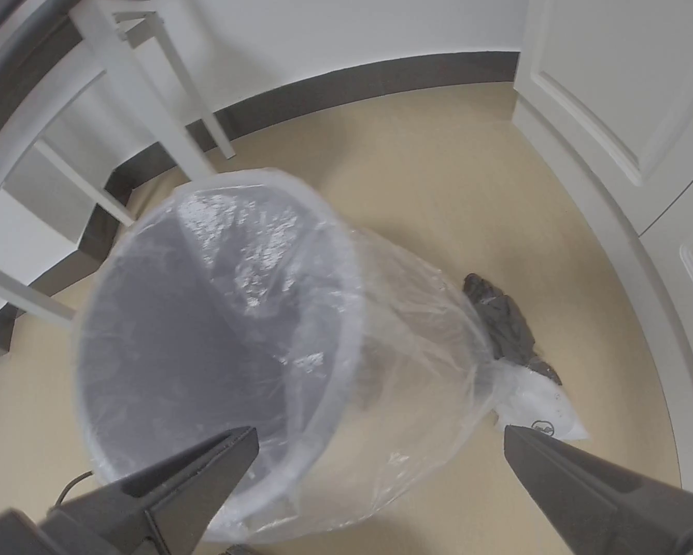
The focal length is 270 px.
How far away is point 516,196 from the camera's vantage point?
16.37 inches

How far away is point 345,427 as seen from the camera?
11.7cm

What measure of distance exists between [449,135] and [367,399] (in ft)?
1.919

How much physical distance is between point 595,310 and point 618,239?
0.121m

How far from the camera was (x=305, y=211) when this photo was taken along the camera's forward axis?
0.156 metres

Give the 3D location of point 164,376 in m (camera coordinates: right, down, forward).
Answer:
(-0.169, 0.086, 0.211)

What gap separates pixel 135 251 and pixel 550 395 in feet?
1.355

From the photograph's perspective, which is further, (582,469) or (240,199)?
(240,199)

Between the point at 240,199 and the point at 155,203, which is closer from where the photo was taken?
the point at 240,199

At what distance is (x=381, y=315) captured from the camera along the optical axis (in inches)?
5.10

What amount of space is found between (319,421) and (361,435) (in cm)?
3.5

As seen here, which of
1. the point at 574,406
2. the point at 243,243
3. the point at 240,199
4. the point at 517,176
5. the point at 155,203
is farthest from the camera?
the point at 155,203

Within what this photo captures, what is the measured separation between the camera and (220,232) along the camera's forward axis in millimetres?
210

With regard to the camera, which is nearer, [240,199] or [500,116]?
[240,199]

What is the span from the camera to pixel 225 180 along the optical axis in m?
0.186

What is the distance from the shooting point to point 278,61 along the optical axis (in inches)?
21.24

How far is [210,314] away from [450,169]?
1.530ft

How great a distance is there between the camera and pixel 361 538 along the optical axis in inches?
9.42

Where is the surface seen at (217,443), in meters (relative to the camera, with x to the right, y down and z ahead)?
(-0.042, 0.051, 0.071)

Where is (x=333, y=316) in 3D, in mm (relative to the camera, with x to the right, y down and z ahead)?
(-6, 18, 125)

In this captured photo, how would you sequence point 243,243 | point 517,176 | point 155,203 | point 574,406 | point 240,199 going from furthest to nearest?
point 155,203
point 517,176
point 574,406
point 243,243
point 240,199

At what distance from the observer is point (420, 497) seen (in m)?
0.250

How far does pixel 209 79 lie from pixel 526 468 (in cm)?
82.2
